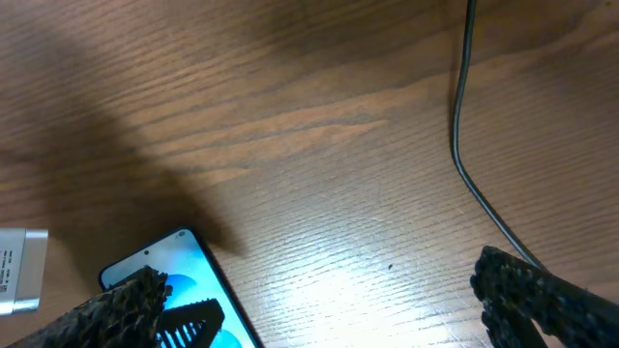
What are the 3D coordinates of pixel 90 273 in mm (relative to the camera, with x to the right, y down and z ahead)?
(-183, 85, 263)

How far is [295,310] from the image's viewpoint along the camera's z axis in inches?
9.79

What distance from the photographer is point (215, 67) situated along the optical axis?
0.776 feet

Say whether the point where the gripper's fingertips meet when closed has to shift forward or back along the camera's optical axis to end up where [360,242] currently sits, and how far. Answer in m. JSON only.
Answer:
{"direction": "forward", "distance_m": 0.144}

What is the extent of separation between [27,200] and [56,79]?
0.105 meters

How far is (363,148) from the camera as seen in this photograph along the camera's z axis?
0.232 m

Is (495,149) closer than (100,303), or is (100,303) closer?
(100,303)

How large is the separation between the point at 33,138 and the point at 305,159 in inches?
8.88

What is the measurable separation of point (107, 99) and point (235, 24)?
0.118 meters

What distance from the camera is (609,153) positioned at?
0.709 ft

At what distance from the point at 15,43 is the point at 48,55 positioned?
29 millimetres

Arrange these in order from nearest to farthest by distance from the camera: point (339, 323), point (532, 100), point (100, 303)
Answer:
point (100, 303), point (532, 100), point (339, 323)

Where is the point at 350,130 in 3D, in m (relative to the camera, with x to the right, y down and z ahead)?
(0.032, -0.031, 0.232)

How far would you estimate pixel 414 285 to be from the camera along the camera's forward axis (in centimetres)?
23.8

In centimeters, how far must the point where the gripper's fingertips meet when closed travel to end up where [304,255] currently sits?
15.2

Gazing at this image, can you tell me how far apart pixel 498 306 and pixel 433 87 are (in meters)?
0.176

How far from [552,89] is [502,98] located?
0.034m

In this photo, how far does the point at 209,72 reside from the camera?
0.779 feet

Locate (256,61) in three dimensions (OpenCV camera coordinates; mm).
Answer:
(-37, -83, 233)

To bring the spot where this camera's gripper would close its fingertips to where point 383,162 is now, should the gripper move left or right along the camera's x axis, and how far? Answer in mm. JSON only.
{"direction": "right", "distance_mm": 57}

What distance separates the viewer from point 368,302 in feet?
0.795

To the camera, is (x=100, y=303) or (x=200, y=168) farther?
(x=200, y=168)

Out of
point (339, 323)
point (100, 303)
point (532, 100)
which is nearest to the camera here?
point (100, 303)

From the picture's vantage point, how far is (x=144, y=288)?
8.6 centimetres

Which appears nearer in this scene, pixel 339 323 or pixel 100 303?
pixel 100 303

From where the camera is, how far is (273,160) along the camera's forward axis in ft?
0.785

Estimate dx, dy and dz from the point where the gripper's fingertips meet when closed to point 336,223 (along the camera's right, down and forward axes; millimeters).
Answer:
(23, 4, 144)
